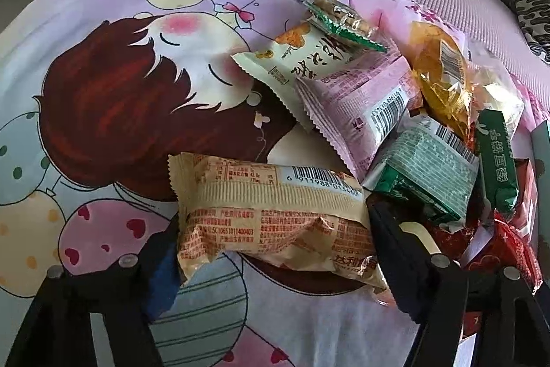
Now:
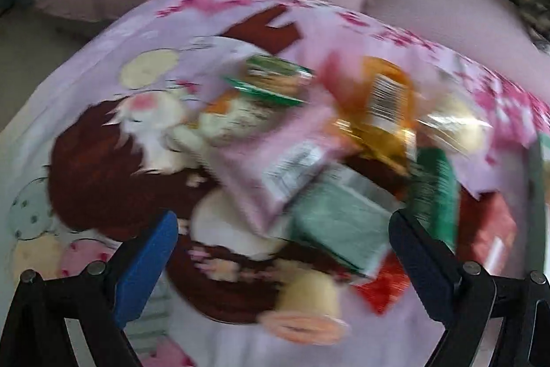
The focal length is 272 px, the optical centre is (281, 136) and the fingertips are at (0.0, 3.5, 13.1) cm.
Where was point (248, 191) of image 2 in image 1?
[344, 133]
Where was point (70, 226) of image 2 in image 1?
[77, 180]
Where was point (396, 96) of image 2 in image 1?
[456, 61]
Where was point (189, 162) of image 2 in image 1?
[248, 97]
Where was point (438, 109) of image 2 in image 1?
[487, 79]
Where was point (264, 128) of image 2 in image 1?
[350, 66]
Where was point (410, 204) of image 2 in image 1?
[482, 158]
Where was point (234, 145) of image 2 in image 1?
[329, 78]
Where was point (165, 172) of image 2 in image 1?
[218, 107]
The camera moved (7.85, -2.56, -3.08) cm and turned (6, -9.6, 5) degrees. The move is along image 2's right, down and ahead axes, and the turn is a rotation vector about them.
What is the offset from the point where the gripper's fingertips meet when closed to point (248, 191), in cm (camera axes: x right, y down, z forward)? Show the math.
Match in image 1: (344, 133)
Lens distortion: small
With the camera's turn undone = (344, 133) rotated by (-6, 9.6, -5) degrees = (395, 154)
Shift in x = 395 − 248 = 147 px
Pixels from centre = 395 − 281 = 114 px
Depth = (focal length × move right − pixels from centre × move ahead) ÷ shift = (272 × 7.85 − 114 × (-3.08)) ÷ 147 = (2135.2 − (-351.12)) ÷ 147 = 2486.32 ÷ 147 = 16.9 cm
Right of the camera = (x − centre x) × depth ÷ focal length = (248 − 281) × 16.9 ÷ 272 = -2.1 cm
Down from the camera = (y − centre y) × depth ÷ focal length = (191 − 136) × 16.9 ÷ 272 = 3.4 cm
Offset = (right, down, depth) − fingertips = (-2.1, 3.4, 16.9) − (0.0, 3.5, 13.1) = (-2.1, -0.1, 3.8) cm
Would closing now pinch that exact spot? no
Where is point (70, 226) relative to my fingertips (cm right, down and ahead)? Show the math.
Match in image 1: (77, 180)
Lens distortion: too large to triangulate
Depth ≈ 15.2 cm
Right of the camera ≈ -16.1 cm
Down from the camera ≈ 6.8 cm
Offset = (right, down, depth) − fingertips = (-16.1, 6.8, 15.2) − (0.0, 3.5, 13.1) = (-16.1, 3.3, 2.1) cm
Would closing now pinch that exact spot? no
